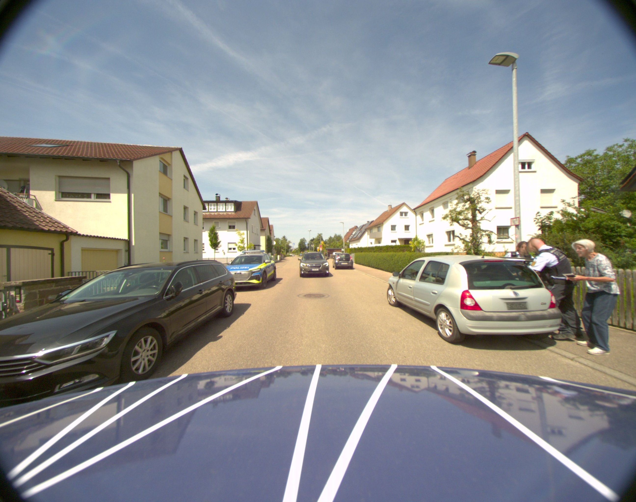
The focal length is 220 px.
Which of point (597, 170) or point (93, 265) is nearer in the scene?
point (93, 265)

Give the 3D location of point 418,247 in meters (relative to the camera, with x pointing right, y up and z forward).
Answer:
(12.55, 0.81, 28.22)

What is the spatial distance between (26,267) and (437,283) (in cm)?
1250

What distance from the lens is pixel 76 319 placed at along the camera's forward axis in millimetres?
2833

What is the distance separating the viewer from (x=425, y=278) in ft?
14.4

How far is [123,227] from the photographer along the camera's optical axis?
12148 mm

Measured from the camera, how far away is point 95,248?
33.5 ft

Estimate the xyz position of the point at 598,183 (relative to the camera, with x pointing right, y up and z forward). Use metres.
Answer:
(35.97, 8.97, 28.82)

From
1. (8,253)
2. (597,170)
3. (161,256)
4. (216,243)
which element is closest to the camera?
(8,253)

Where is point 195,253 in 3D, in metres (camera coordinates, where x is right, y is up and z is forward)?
(-12.07, 0.00, 21.85)

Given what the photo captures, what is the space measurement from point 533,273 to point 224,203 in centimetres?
3290

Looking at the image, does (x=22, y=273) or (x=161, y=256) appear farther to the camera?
(x=161, y=256)

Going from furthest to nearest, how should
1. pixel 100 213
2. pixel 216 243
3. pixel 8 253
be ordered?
1. pixel 216 243
2. pixel 100 213
3. pixel 8 253

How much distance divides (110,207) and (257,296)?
33.5 ft

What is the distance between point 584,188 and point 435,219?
22117mm

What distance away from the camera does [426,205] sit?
25.9m

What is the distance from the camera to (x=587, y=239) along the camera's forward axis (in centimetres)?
885

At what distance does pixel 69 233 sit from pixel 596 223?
2196cm

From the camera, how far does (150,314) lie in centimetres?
313

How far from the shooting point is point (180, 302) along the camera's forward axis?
3.76 meters

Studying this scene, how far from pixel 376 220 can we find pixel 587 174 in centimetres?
2923

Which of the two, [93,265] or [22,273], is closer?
[22,273]

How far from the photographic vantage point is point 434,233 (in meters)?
24.3
